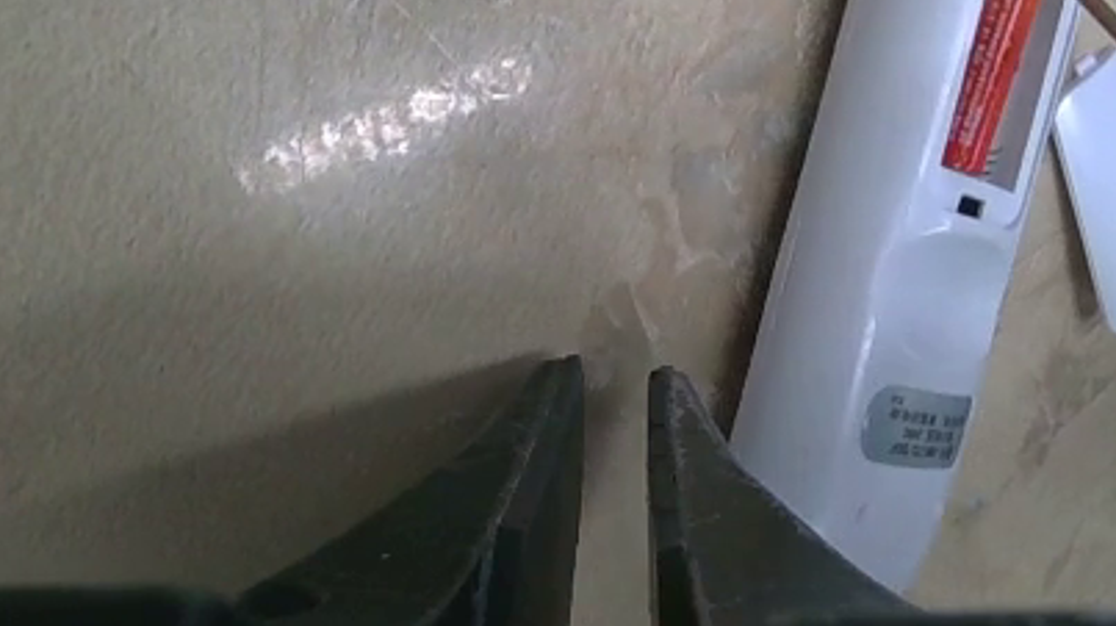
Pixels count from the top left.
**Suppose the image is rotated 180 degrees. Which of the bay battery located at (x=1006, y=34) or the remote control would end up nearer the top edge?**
the remote control

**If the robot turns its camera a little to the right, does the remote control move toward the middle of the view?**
yes

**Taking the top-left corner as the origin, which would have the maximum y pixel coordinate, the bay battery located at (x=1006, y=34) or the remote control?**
the remote control

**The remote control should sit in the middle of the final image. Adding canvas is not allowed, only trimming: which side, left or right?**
left

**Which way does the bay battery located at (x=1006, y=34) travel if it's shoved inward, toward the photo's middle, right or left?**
left

